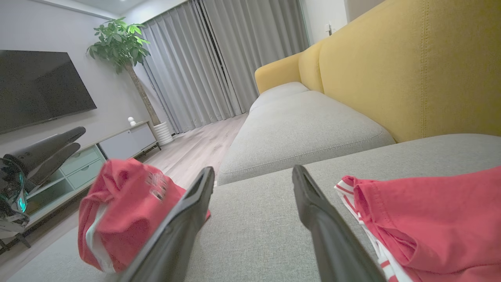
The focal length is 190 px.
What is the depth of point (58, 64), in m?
2.08
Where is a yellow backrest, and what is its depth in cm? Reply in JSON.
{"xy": [409, 62], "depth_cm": 44.1}
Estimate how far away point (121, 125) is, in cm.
285.2
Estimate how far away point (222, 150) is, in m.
1.98
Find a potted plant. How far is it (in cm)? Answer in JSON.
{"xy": [119, 48], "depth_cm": 273.3}
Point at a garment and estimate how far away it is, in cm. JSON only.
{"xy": [133, 197], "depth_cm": 25.5}
